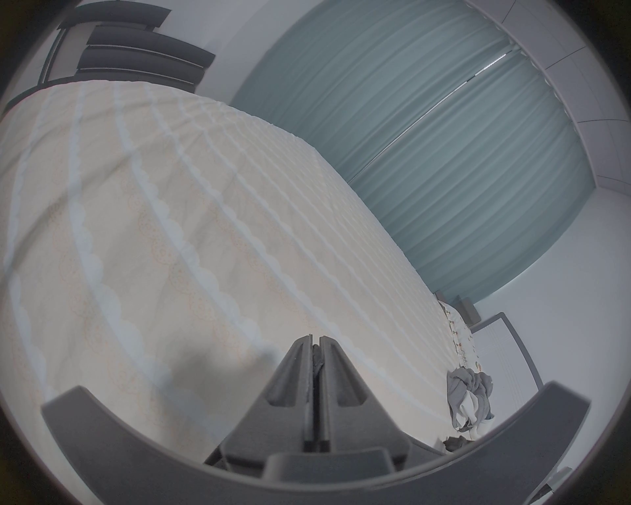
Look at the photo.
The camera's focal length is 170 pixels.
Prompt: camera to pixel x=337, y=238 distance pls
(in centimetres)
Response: 38.7 centimetres

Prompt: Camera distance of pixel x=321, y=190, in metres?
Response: 0.527 metres

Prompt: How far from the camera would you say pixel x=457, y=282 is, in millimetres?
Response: 1326 millimetres

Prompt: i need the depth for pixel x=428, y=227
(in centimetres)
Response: 126.4 centimetres

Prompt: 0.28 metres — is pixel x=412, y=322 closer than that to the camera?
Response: no

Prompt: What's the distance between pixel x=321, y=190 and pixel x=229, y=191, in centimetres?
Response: 35.8 centimetres

